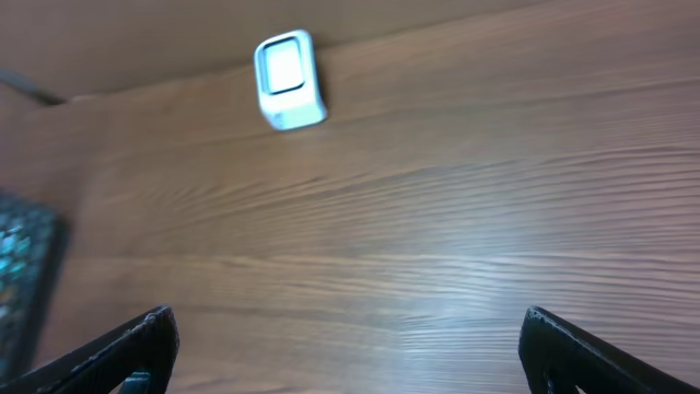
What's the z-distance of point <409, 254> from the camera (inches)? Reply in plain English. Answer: In camera coordinates, point <409, 254> has a depth of 17.8 inches.
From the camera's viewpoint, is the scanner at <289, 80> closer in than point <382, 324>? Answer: nope
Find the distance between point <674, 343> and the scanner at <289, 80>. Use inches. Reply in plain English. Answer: From point <674, 343> to the scanner at <289, 80> it is 21.5 inches.
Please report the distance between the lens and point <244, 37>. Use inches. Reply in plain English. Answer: The camera sees point <244, 37> at a depth of 25.2 inches.
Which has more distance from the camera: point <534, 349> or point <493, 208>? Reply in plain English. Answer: Comparing how far point <493, 208> and point <534, 349> are from the camera, the farther is point <493, 208>.
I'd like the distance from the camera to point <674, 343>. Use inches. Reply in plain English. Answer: Point <674, 343> appears at a camera distance of 13.3 inches.
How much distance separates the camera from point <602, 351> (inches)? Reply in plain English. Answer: Along the camera's viewing axis, point <602, 351> is 2.7 inches out.
